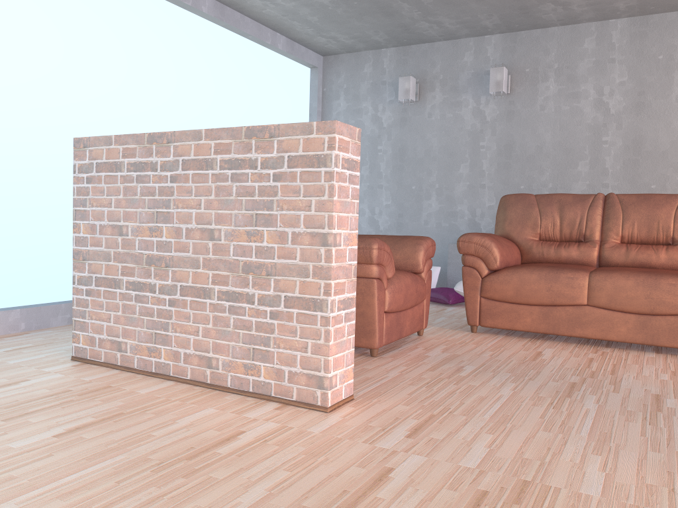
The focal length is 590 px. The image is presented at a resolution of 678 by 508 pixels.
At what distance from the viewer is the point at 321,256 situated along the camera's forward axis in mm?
2132

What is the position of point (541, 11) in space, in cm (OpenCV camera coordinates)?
(166, -198, 480)

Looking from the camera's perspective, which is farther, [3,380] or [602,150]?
[602,150]

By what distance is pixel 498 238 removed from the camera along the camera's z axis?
4.05 meters

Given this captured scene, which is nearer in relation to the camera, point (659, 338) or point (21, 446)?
point (21, 446)

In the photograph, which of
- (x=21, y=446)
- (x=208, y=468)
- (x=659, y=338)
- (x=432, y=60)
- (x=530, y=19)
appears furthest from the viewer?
(x=432, y=60)

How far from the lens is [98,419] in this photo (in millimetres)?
1996

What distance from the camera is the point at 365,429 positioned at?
1.97 meters

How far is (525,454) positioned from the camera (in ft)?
5.89

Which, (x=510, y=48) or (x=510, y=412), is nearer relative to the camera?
(x=510, y=412)

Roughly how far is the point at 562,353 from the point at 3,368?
2.83 m

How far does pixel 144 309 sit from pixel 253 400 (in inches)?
27.2

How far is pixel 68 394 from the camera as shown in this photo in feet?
7.44

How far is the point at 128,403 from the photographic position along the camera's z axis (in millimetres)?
2175

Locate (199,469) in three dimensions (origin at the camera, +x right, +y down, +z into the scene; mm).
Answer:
(-384, 596, 1619)

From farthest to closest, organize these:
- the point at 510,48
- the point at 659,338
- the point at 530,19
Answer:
the point at 510,48 > the point at 530,19 > the point at 659,338

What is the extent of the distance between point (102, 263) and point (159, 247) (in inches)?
14.2

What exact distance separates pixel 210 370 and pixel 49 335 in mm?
1489

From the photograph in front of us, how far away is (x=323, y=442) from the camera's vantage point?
1844 mm

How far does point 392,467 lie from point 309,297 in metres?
0.71

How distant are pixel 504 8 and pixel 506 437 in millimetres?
3910

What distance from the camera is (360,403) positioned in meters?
2.26

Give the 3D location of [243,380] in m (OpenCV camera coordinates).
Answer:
(-0.38, 0.50, 2.32)
